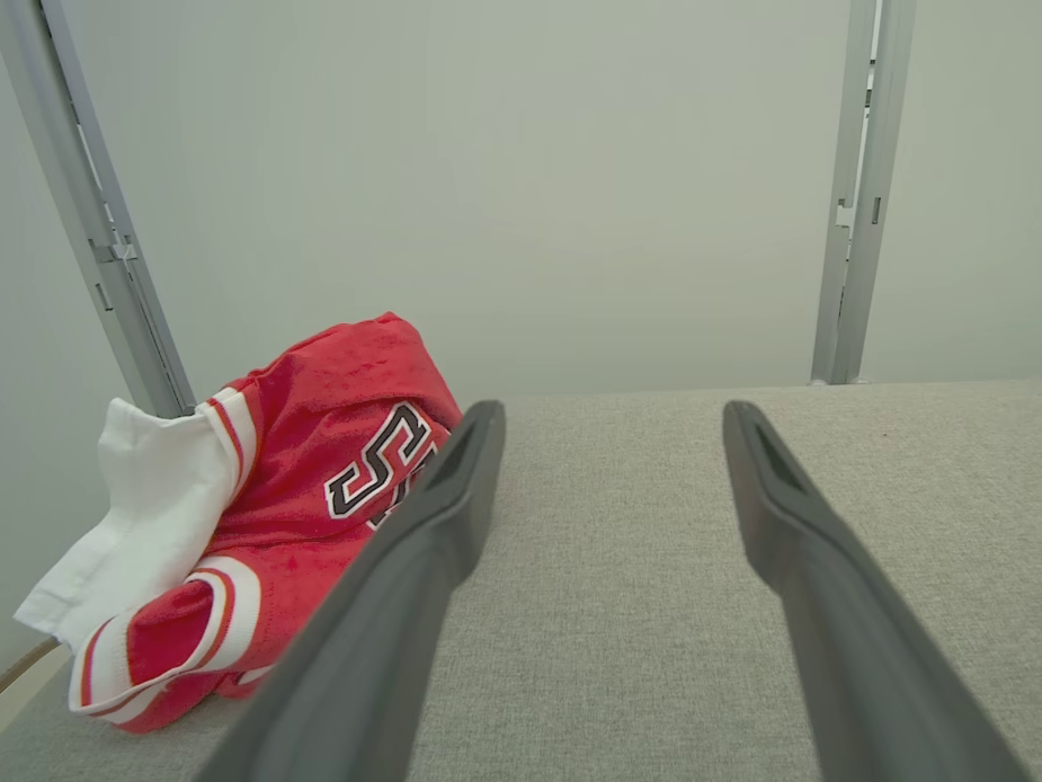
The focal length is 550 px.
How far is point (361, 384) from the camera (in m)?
0.27
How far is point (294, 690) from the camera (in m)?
0.06
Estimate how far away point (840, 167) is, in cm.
70.2
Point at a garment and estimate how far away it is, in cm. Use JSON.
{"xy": [264, 506], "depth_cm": 27.6}
